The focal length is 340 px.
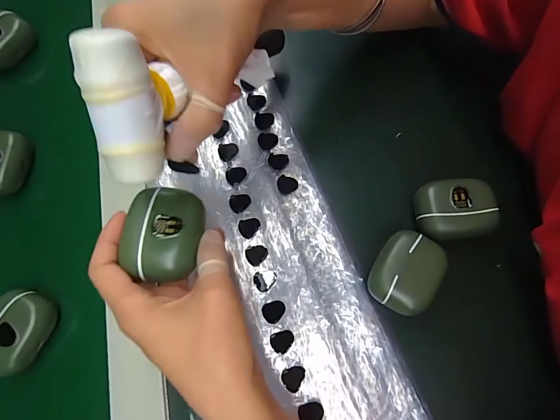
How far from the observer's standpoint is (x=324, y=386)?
0.246 m

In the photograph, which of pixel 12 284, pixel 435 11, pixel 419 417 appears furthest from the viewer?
pixel 12 284

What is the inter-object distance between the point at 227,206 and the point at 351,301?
0.125 meters

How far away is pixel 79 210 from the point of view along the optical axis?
328 millimetres

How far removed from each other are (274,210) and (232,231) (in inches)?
1.52

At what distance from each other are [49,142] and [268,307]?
0.844ft

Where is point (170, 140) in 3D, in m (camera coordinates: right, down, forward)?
(-0.055, -0.035, 0.174)

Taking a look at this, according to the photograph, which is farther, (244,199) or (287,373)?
(244,199)

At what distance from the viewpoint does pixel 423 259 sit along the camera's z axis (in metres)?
0.248

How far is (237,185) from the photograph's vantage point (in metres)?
0.294

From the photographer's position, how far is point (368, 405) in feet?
0.799

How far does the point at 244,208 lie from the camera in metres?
0.289

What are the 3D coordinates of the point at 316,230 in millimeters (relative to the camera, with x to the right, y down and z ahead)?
(30, 17, 284)

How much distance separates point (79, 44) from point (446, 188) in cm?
25.0

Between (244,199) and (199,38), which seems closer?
(199,38)

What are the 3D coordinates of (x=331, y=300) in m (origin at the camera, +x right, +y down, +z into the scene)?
(0.040, 0.070, 0.266)

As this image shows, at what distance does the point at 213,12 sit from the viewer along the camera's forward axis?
0.164 meters

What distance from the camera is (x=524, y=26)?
0.243m

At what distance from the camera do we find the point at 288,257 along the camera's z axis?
27.7 centimetres

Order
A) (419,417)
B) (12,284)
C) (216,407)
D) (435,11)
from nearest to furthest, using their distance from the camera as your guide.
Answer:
(216,407) < (419,417) < (435,11) < (12,284)

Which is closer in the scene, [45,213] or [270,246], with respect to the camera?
[270,246]

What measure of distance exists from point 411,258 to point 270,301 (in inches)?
4.31

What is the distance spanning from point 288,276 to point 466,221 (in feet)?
0.460
